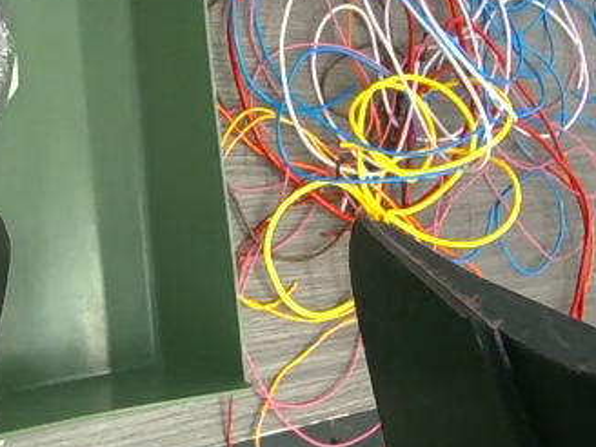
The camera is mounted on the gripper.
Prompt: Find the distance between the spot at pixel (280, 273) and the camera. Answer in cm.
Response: About 34.4 cm.

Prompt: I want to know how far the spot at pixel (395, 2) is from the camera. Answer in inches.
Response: About 16.1 in.

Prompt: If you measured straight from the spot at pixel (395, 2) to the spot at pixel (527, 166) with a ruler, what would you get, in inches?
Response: About 5.5 in.

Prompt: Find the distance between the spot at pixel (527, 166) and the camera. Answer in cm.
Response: About 47.2 cm.

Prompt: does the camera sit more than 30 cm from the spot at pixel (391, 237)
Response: Nope.

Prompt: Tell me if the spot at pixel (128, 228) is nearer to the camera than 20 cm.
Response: Nope.

